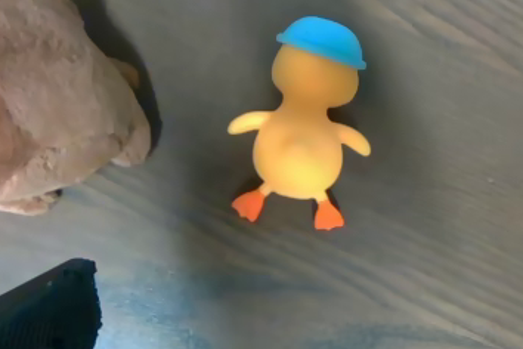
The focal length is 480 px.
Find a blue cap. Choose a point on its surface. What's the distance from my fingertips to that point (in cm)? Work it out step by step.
Where the fingertips would meet: at (316, 286), depth ≈ 9.5 cm
Blue cap: at (315, 34), depth ≈ 26.4 cm
Forward = object depth - fingertip depth = 26.4 - 9.5 = 16.9 cm
Right of the fingertips ≈ -0.2 cm
Down from the fingertips ≈ -7.9 cm
Total distance = √(forward² + right² + down²) = √(16.9² + (-0.2)² + (-7.9)²) = 18.7 cm
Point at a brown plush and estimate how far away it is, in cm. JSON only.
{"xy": [37, 117], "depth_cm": 19.6}
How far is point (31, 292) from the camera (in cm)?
7.8
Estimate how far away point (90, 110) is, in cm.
20.9
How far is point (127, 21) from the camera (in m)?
0.29
